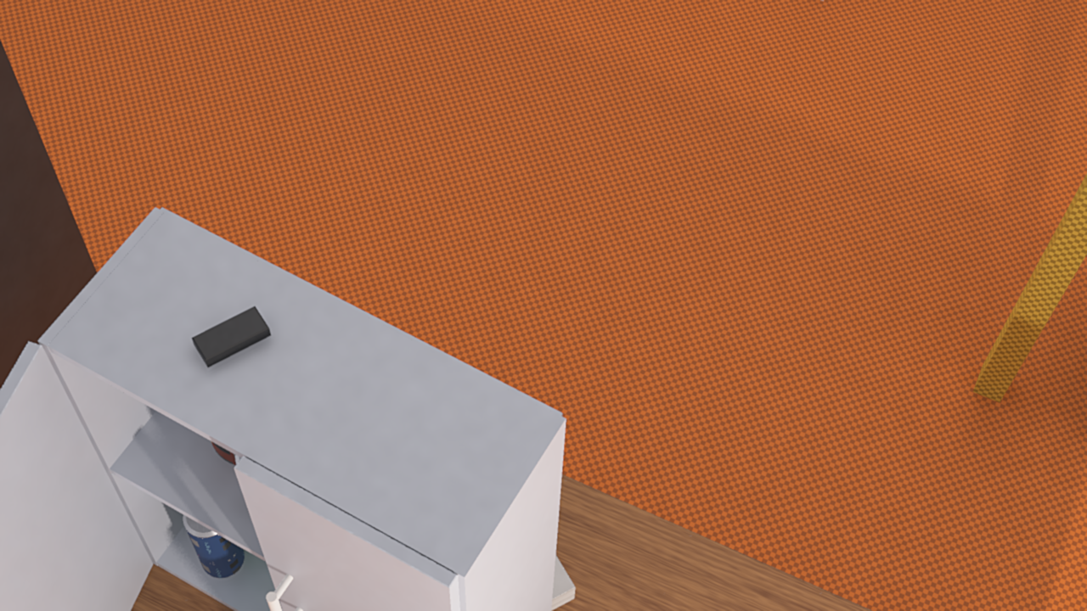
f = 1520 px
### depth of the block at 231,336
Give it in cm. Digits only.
141

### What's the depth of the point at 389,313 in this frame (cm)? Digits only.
306

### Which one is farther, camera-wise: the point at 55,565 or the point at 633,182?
point at 633,182

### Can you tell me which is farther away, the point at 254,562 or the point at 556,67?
point at 556,67

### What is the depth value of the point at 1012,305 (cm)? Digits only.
310

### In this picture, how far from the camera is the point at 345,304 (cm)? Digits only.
145

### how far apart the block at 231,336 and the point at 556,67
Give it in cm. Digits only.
210

